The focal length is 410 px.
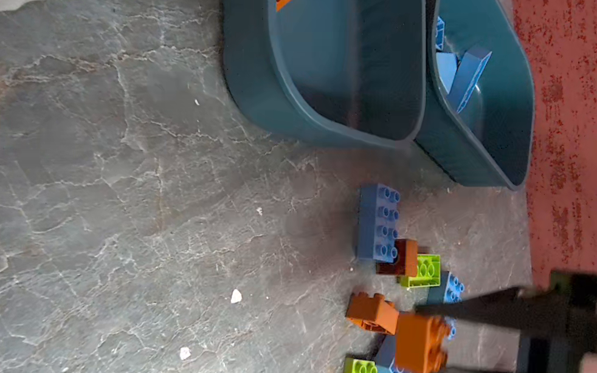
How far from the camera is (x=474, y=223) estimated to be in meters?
0.548

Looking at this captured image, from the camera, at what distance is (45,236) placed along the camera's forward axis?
0.649 feet

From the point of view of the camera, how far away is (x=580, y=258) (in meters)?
0.710

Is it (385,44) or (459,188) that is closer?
(385,44)

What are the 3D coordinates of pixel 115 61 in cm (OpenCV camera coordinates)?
(-10.2, -6.4, 23.5)

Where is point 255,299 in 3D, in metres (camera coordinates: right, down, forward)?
(-0.031, 0.076, 0.284)

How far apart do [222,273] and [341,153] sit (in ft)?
0.508

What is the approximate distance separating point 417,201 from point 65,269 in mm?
351

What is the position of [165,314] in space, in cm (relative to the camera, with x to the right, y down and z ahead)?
(-7.9, 7.2, 23.6)

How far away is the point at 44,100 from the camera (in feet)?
0.679

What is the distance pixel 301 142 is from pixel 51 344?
0.214 metres

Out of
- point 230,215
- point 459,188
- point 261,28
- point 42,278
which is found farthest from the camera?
point 459,188

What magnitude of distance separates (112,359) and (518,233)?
63.7 centimetres

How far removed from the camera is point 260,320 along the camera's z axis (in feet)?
0.932

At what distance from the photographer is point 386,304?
34.5 cm

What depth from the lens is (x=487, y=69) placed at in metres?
0.538

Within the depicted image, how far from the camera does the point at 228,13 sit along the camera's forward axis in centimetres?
27.4

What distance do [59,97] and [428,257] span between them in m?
0.359

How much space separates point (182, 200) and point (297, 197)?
0.100 m

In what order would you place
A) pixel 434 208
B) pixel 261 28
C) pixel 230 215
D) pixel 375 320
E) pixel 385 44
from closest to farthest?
1. pixel 261 28
2. pixel 230 215
3. pixel 375 320
4. pixel 385 44
5. pixel 434 208

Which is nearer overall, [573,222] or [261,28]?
[261,28]

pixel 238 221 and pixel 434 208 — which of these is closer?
pixel 238 221

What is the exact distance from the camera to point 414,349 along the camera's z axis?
0.781 feet
